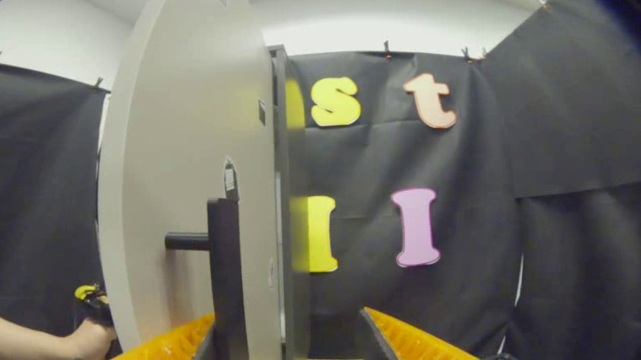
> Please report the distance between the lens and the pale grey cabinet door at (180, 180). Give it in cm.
16.3
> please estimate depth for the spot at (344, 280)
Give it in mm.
962
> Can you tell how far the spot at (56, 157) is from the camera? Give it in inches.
27.3
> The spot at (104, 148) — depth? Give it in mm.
106
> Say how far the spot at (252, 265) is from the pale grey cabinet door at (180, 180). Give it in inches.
7.8
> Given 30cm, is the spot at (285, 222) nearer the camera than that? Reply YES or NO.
NO.
